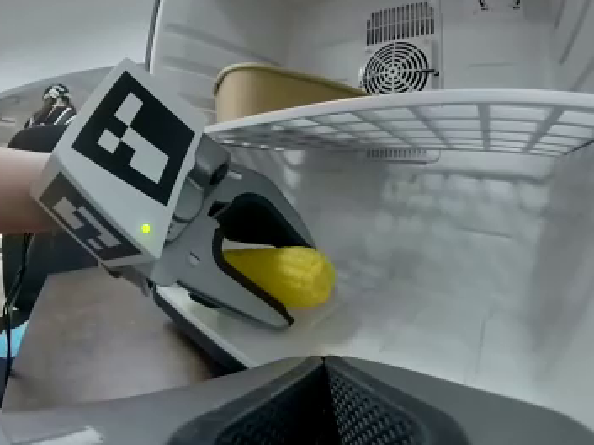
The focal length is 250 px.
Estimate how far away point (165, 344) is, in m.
0.246
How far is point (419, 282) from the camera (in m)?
0.295
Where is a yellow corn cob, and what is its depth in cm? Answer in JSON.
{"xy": [297, 275], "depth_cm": 19.0}
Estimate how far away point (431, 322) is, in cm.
21.9
